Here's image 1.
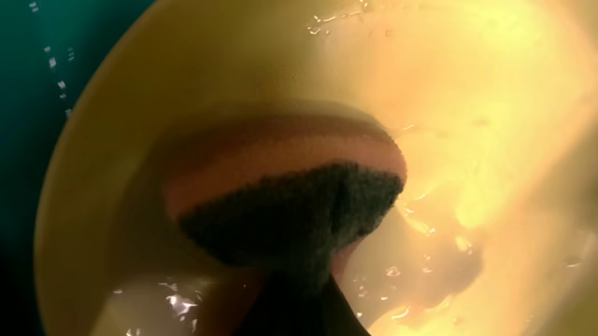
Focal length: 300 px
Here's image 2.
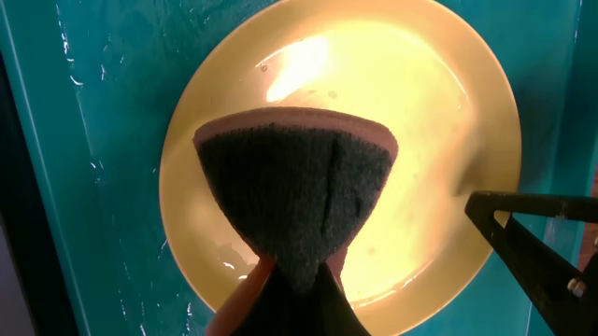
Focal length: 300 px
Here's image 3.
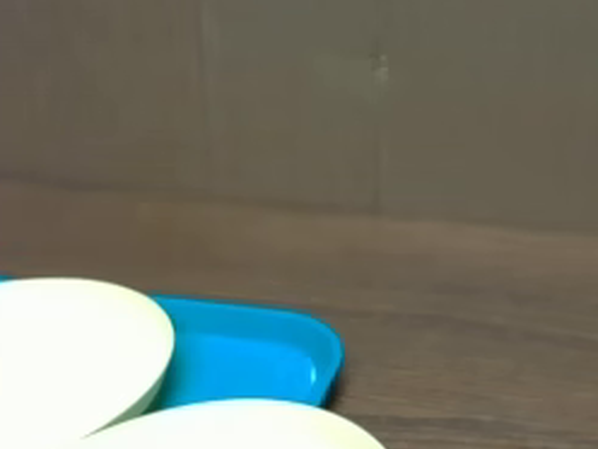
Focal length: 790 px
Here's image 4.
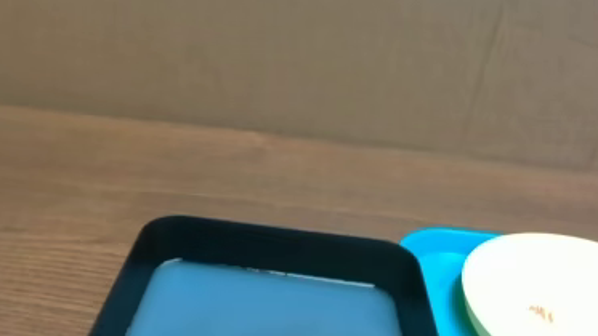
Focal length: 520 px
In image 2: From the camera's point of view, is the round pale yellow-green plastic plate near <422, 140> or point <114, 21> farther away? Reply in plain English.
Between point <114, 21> and the round pale yellow-green plastic plate near <422, 140>, the one lying at greater depth is the round pale yellow-green plastic plate near <422, 140>.
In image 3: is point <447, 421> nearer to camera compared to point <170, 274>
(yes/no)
yes
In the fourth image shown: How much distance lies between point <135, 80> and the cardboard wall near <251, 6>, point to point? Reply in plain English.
The real-world distance between point <135, 80> and the cardboard wall near <251, 6> is approximately 16.0 cm.
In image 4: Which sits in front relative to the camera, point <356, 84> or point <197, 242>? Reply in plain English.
For point <356, 84> versus point <197, 242>, closer to the camera is point <197, 242>.
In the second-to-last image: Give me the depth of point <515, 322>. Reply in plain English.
The depth of point <515, 322> is 49.1 cm.
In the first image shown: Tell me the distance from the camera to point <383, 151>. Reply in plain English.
The camera's distance to point <383, 151> comes out to 8.0 cm.
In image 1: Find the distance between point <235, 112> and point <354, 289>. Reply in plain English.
distance from point <235, 112> to point <354, 289> is roughly 6.8 cm
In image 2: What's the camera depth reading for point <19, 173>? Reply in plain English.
The z-distance from the camera to point <19, 173> is 12.7 cm.
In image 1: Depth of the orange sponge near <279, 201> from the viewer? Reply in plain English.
From where the picture was taken, the orange sponge near <279, 201> is about 7.3 cm away.
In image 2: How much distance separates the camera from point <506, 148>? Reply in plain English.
The camera sees point <506, 148> at a depth of 17.9 cm.
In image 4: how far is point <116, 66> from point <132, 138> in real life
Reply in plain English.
The Euclidean distance from point <132, 138> to point <116, 66> measures 9.3 cm.
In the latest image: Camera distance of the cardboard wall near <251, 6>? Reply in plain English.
The estimated depth of the cardboard wall near <251, 6> from the camera is 56.0 cm.
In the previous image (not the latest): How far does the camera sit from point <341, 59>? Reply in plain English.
The camera depth at point <341, 59> is 61.6 cm.
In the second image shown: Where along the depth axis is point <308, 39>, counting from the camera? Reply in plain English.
The camera's distance to point <308, 39> comes out to 14.6 cm.
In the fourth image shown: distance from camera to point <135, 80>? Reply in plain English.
Measured from the camera, point <135, 80> is 59.9 cm away.
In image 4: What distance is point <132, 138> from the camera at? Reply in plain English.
By my estimate, point <132, 138> is 56.6 cm from the camera.
